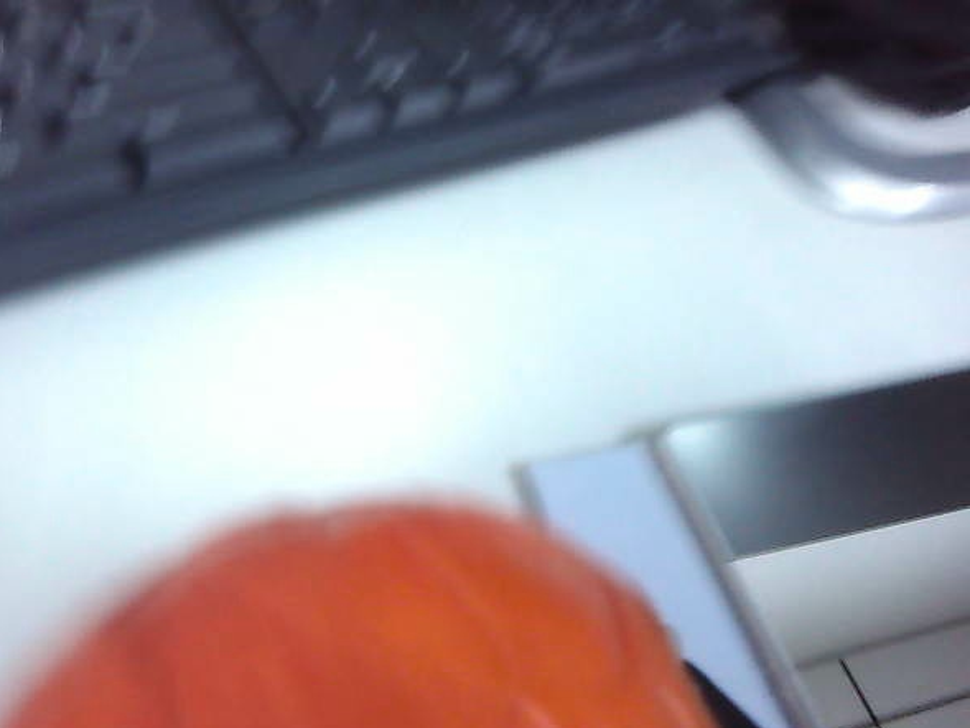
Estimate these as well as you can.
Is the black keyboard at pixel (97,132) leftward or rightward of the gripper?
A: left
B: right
A
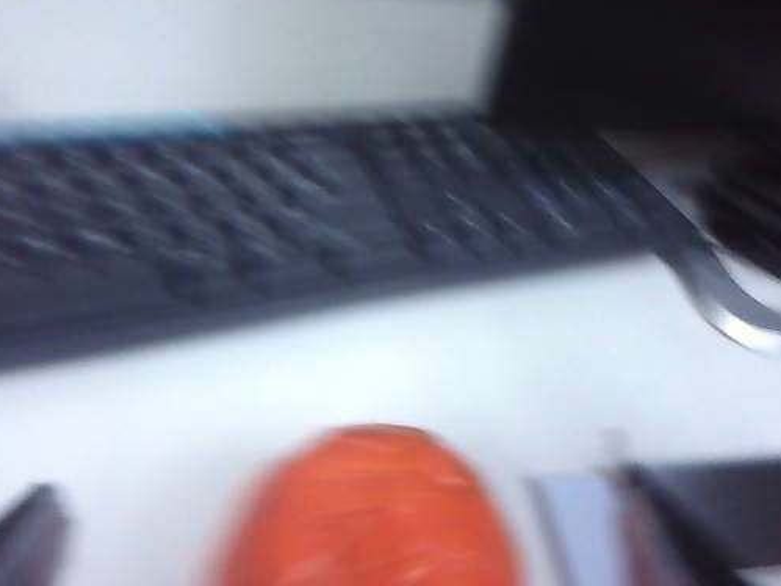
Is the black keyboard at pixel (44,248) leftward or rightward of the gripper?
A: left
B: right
A
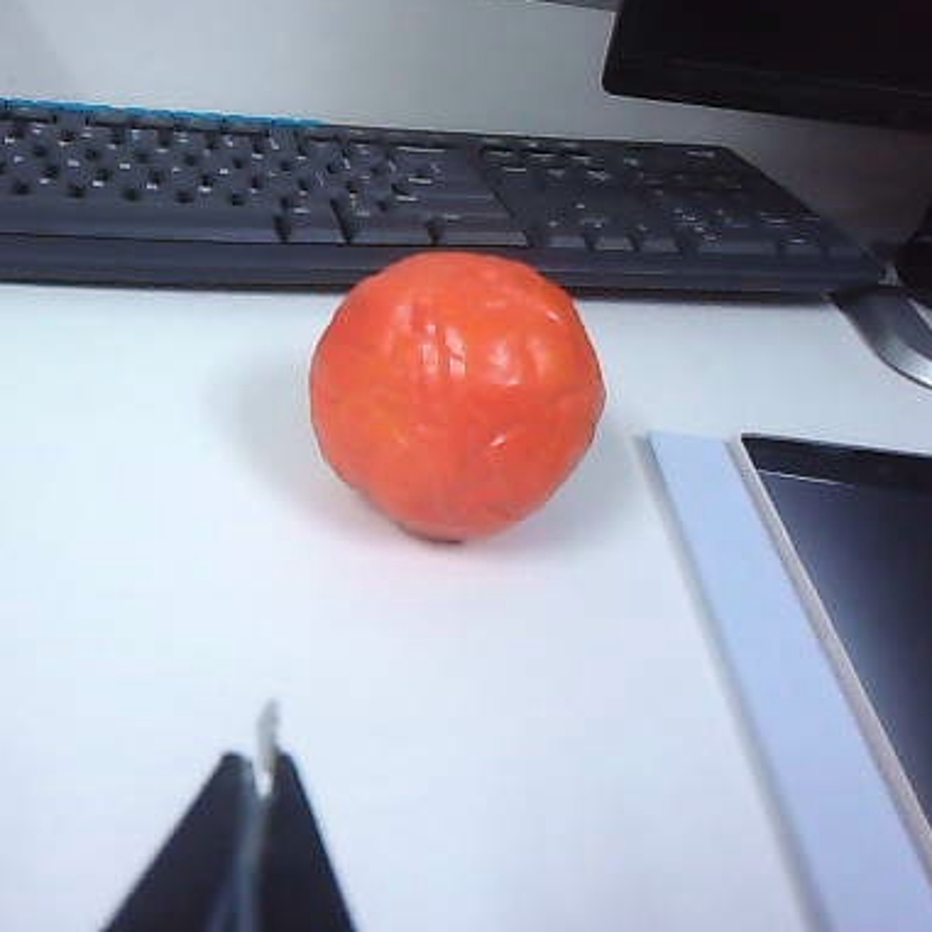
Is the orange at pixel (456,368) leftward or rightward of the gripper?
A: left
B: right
B
